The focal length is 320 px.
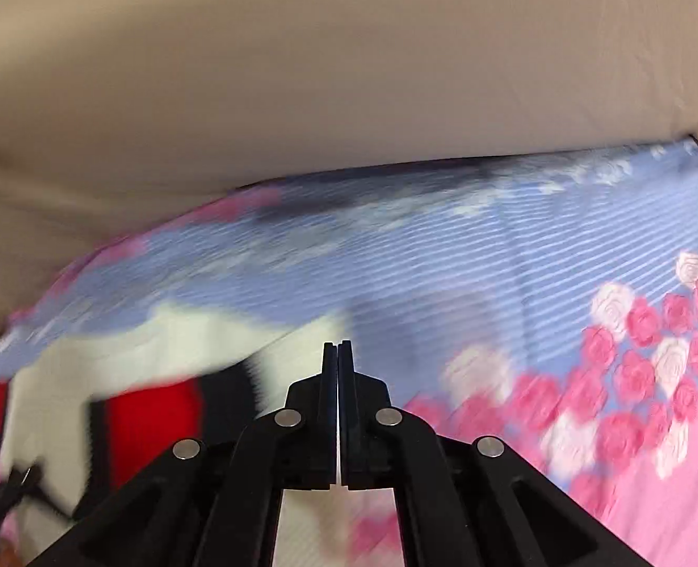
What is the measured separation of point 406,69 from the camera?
0.162 m

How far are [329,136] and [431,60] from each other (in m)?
0.099

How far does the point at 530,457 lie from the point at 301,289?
0.188m

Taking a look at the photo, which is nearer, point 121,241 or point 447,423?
point 447,423

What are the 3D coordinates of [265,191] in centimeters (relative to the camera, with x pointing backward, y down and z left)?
(-33.5, -9.9, 9.0)

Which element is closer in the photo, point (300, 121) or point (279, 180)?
point (300, 121)

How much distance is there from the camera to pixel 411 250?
22.0cm

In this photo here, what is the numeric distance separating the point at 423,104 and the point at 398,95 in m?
0.020

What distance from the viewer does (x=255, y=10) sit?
120mm

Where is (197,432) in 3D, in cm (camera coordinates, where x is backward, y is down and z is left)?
(-18.1, 9.9, 9.8)

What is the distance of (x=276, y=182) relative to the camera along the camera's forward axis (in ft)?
1.100

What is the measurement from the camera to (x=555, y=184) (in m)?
0.214

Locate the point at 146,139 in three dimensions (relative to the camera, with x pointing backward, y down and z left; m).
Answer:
(-0.215, -0.120, 0.170)

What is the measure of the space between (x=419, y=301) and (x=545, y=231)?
104 millimetres

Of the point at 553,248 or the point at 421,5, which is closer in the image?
the point at 421,5

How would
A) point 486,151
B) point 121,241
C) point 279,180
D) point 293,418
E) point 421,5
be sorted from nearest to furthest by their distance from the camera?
point 293,418
point 421,5
point 486,151
point 279,180
point 121,241

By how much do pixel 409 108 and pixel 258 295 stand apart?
0.176 m

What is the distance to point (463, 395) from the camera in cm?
16.7

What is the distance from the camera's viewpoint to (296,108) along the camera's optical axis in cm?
19.6

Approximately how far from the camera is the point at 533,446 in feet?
0.457

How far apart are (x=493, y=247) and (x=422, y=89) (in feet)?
0.369

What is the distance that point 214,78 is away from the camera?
163mm

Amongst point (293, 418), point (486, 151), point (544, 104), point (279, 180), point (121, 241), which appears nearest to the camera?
point (293, 418)
